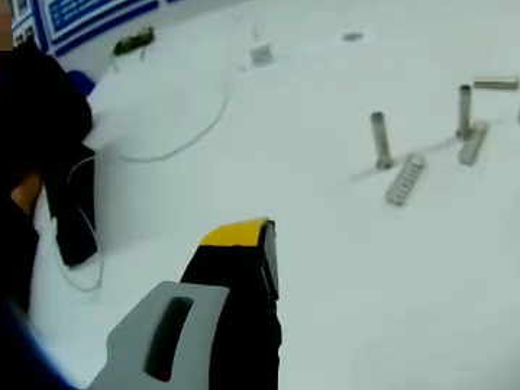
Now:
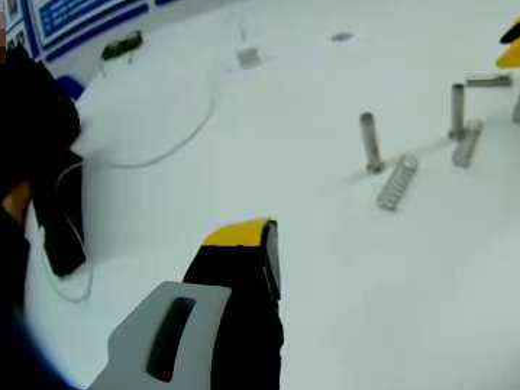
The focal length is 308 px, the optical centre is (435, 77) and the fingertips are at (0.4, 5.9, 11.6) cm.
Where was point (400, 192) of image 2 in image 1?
[408, 189]
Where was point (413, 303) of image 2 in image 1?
[417, 296]
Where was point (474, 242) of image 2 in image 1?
[478, 238]
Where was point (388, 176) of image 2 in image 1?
[397, 172]
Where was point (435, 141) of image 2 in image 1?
[442, 140]
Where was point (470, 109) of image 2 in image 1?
[476, 109]
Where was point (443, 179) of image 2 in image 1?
[450, 176]
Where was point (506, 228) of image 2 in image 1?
[509, 225]
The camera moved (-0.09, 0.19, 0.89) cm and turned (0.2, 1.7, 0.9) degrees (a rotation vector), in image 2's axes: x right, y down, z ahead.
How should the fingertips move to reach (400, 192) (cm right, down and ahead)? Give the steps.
Same point in image 1: (408, 189)
Lens distortion: small
Corrected for the turn = (408, 189) rotated by (-0.2, -1.7, -0.9) degrees = (401, 191)
Disparity in x = 401 - 400 = 1 px, too small to triangulate
Estimated depth ≈ 23.8 cm
Right of the camera ≈ -2.8 cm
Down from the camera ≈ 9.4 cm
Offset = (right, down, depth) - fingertips = (-2.8, 9.4, 23.8) - (0.4, 5.9, 11.6) = (-3.2, 3.5, 12.2) cm
Between the fingers? no
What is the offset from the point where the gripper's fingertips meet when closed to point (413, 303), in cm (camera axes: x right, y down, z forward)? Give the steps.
Same point in image 1: (417, 296)
Lens distortion: too large to triangulate
Estimated depth ≈ 15.6 cm
Right of the camera ≈ -1.4 cm
Down from the camera ≈ 14.3 cm
Offset = (right, down, depth) - fingertips = (-1.4, 14.3, 15.6) - (0.4, 5.9, 11.6) = (-1.8, 8.4, 4.0) cm
Between the fingers? no
